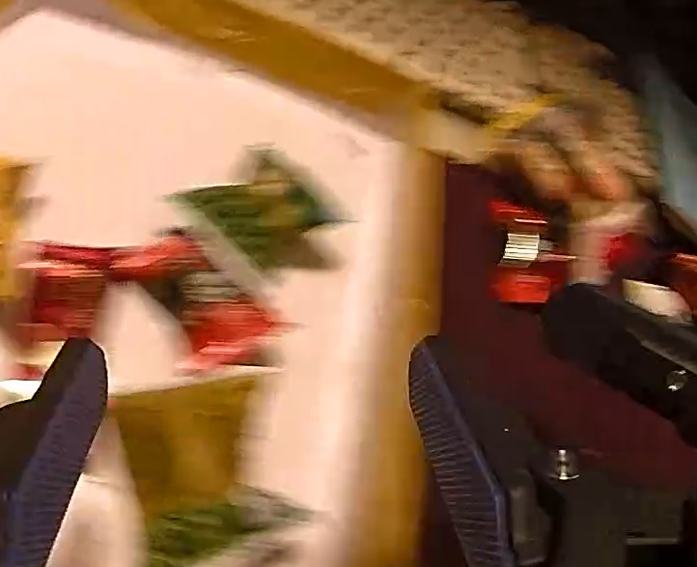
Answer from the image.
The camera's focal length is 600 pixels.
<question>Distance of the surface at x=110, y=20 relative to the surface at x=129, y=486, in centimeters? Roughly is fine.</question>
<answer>The distance is about 25 centimeters.</answer>
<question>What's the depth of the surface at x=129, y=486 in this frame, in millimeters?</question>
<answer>That's 161 millimeters.</answer>
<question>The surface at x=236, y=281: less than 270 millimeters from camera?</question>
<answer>Yep.</answer>
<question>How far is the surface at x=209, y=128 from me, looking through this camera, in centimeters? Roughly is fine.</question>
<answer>27 centimeters from the camera.</answer>
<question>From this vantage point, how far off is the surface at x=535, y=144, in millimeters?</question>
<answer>Maybe 332 millimeters.</answer>
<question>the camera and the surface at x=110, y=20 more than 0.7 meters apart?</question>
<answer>Nope.</answer>
